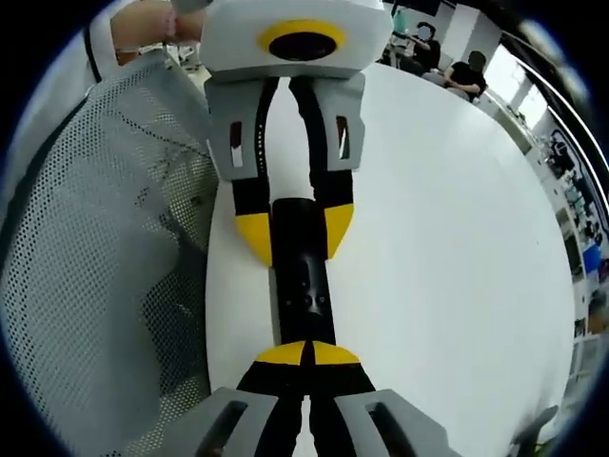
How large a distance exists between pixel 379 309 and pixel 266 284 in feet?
0.302

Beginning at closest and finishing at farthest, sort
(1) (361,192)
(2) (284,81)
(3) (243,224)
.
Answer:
(3) (243,224) → (1) (361,192) → (2) (284,81)

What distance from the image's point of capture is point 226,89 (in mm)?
76

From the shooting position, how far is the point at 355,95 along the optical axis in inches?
3.52

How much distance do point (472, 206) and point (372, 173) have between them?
0.163 metres

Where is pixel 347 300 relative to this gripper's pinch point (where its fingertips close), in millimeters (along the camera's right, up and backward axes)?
(22, 12, -23)

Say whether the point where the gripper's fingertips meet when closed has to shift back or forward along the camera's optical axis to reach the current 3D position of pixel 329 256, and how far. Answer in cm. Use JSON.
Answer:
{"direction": "forward", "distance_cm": 2.3}

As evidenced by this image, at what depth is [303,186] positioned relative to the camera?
7.39 inches

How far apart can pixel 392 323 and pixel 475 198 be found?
0.235 metres

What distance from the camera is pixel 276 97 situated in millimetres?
257

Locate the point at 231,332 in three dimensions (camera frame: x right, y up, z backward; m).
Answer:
(-0.056, -0.067, -0.134)

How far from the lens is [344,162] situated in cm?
11.2

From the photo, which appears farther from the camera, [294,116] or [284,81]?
[284,81]

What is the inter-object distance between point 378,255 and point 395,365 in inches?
3.80

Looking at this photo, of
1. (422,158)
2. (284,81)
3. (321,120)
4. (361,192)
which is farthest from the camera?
(284,81)

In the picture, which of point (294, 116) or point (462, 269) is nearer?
point (462, 269)

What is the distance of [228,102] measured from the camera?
0.266ft

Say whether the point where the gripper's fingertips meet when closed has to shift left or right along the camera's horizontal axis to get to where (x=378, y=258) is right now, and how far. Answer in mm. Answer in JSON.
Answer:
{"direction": "right", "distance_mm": 52}

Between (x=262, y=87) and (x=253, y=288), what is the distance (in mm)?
136

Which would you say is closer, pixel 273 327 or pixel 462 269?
pixel 273 327

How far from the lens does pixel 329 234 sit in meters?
0.137

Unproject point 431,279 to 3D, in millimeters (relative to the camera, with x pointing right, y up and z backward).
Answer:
(119, -33, -162)

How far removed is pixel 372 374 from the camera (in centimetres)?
12.8

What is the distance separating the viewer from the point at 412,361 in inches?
5.21

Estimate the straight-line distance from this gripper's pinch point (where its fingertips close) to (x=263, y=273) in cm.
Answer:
6.1

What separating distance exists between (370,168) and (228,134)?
0.163m

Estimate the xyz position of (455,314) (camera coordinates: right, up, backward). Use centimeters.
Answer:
(14.8, -6.9, -14.9)
